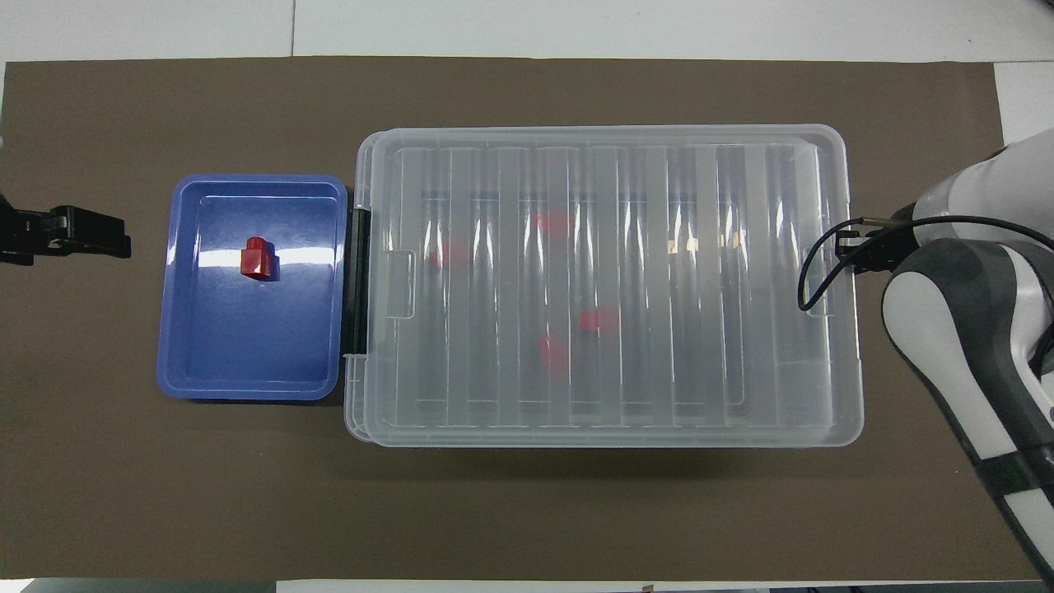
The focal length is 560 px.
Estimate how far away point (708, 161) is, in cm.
69.6
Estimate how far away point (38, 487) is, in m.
0.823
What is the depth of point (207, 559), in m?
0.810
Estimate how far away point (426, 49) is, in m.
0.905
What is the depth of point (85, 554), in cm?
81.3
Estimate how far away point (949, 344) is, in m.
0.375
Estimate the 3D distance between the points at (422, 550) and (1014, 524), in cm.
68.5
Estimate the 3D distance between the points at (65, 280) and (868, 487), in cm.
124.6
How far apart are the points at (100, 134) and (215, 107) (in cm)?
18.7
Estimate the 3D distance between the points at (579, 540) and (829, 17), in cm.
91.0
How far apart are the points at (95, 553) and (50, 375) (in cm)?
26.9
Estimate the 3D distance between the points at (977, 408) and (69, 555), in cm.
109.1
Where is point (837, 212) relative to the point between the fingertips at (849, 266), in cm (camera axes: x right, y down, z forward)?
-2.5, -6.5, -1.9
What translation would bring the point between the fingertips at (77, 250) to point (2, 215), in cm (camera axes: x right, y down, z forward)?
4.1, -1.6, -12.0
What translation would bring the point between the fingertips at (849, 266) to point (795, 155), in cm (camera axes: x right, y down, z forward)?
-6.4, -14.0, 0.6
